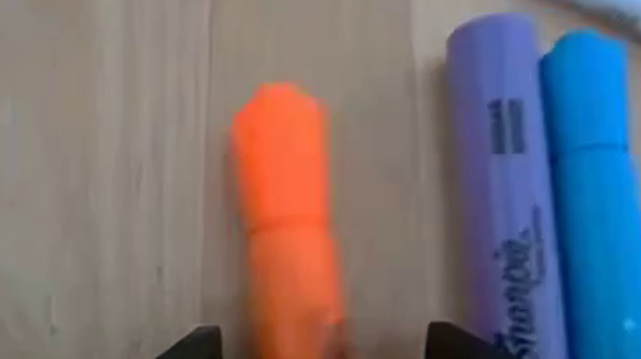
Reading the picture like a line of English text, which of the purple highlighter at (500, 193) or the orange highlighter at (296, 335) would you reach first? The orange highlighter
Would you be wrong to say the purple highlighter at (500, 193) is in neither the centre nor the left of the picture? No
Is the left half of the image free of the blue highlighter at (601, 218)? Yes
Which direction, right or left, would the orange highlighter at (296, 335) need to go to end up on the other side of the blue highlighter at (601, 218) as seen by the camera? Right
